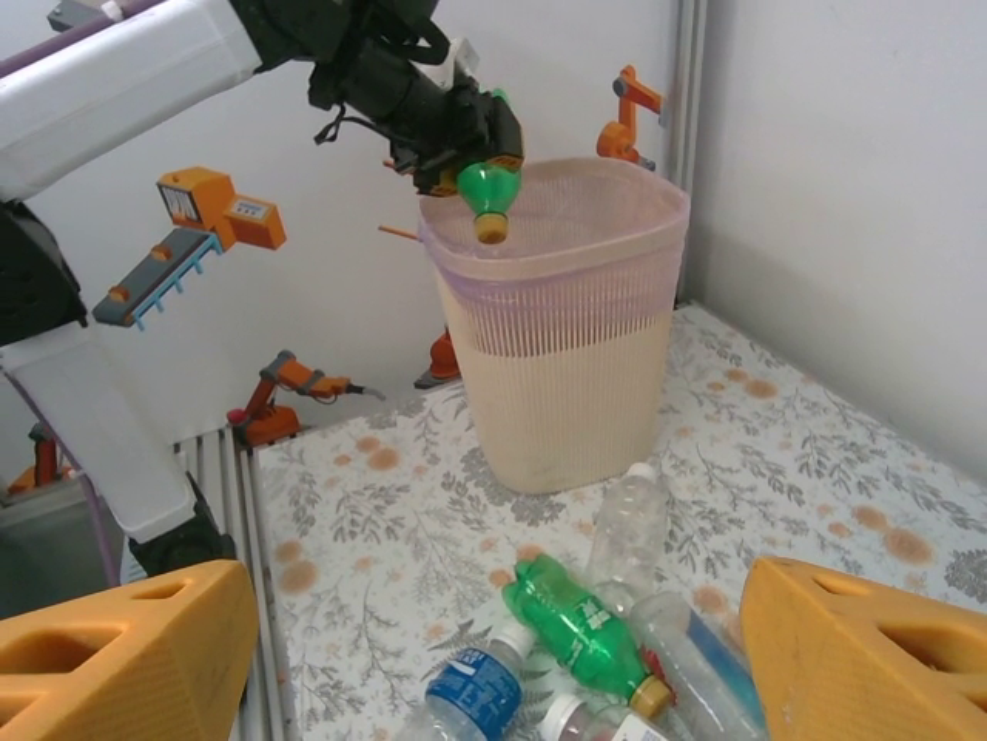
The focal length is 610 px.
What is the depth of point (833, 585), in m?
0.081
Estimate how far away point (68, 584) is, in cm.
69.8
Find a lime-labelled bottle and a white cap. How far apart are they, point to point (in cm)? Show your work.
Lime-labelled bottle: at (588, 639), depth ~ 47.9 cm
White cap: at (563, 706), depth ~ 45.3 cm
Gap in the image plane ~ 4.5 cm
Depth gap = 47.9 - 45.3 = 2.6 cm
Total distance = sqrt(gap in the image plane**2 + depth gap**2) = sqrt(4.5**2 + 2.6**2) = 5.2 cm
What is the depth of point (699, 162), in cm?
95.6
